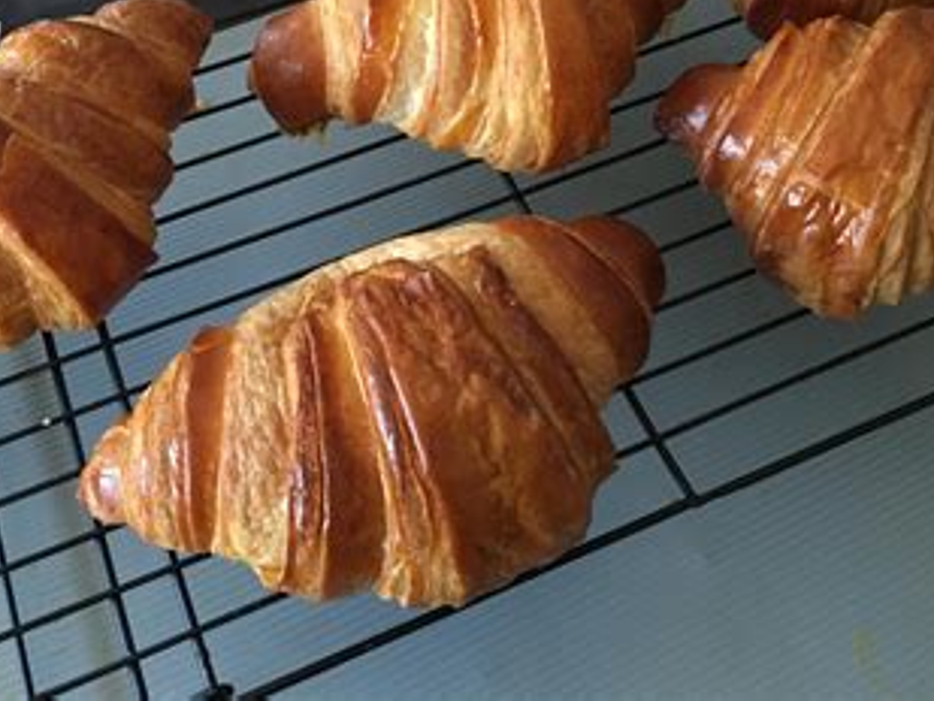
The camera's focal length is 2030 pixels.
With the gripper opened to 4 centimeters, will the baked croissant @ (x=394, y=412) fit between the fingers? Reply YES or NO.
NO

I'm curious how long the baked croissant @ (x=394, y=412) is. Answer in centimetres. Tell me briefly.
Tip to tip, the baked croissant @ (x=394, y=412) measures about 14.0 centimeters.

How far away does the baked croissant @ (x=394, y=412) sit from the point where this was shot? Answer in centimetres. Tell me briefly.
The estimated depth of the baked croissant @ (x=394, y=412) from the camera is 46.4 centimeters.

